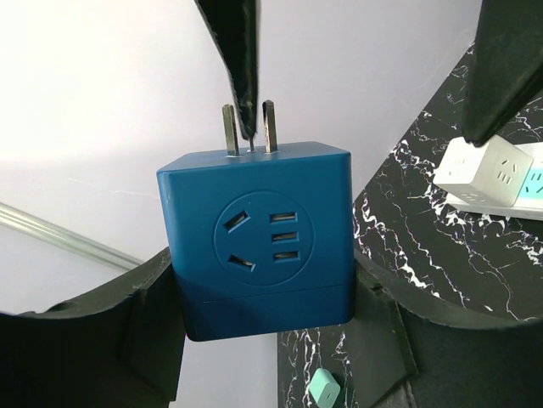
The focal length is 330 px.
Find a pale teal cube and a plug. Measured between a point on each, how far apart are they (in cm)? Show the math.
Pale teal cube: at (325, 388), depth ≈ 50.1 cm
Plug: at (259, 224), depth ≈ 9.9 cm
Difference across the image ≈ 28.4 cm
Depth difference = 50.1 − 9.9 = 40.2 cm
Straight-line distance = √(difference across the image² + depth difference²) = √(28.4² + 40.2²) = 49.2 cm
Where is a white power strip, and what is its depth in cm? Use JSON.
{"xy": [527, 207], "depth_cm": 32.6}
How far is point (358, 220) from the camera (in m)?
0.691
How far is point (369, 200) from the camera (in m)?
0.689
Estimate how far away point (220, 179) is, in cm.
9.5
